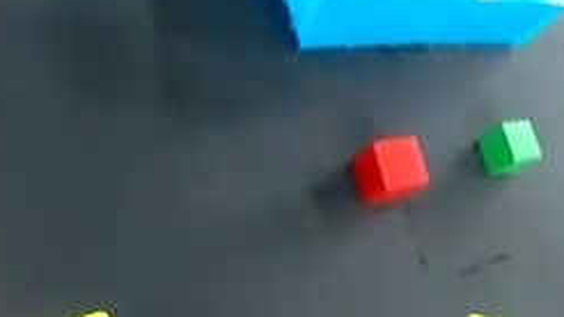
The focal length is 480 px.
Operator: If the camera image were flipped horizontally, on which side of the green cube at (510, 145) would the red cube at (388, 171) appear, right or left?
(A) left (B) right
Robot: (B)
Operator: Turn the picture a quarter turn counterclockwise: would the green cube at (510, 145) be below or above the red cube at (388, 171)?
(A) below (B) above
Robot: (B)
